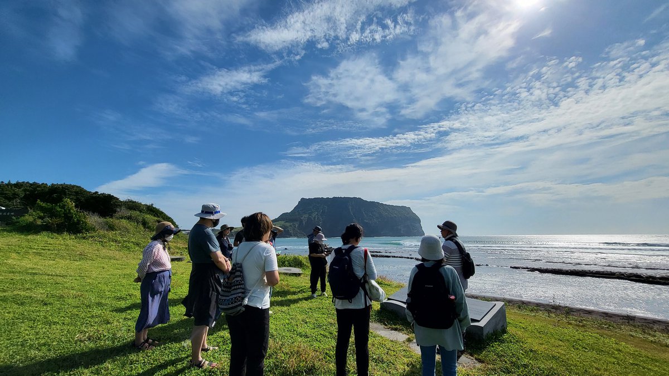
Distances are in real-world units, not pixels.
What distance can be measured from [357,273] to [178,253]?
65.4 feet

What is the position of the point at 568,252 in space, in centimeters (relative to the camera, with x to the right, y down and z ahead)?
(3867, 1057, 4962)

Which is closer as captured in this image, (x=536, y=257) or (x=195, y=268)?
(x=195, y=268)

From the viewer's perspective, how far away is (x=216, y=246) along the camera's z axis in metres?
3.52

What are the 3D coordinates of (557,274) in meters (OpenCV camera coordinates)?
(18.26, 7.07, 24.61)

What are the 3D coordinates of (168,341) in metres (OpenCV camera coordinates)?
(-2.47, 2.29, 4.49)

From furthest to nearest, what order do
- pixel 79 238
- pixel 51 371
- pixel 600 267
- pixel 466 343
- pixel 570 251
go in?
pixel 570 251, pixel 600 267, pixel 79 238, pixel 466 343, pixel 51 371

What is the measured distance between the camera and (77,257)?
1270 cm

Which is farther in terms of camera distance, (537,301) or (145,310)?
(537,301)

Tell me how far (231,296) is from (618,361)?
21.4 ft

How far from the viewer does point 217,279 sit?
366 cm

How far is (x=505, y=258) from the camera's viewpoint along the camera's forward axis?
124ft

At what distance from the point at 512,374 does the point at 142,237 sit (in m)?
21.9

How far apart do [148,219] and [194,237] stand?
80.8ft

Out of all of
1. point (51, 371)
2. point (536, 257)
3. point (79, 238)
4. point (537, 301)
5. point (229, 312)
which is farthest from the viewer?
point (536, 257)

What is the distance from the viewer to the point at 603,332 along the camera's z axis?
25.1ft

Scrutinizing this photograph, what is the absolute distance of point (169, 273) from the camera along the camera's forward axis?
14.6 feet

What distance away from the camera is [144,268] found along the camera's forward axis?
4.09 m

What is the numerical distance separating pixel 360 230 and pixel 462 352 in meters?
2.95

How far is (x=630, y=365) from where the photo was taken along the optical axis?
16.3ft

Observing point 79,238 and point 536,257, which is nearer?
point 79,238

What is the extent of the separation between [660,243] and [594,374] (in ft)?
335

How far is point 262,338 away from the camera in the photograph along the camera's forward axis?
9.02 feet
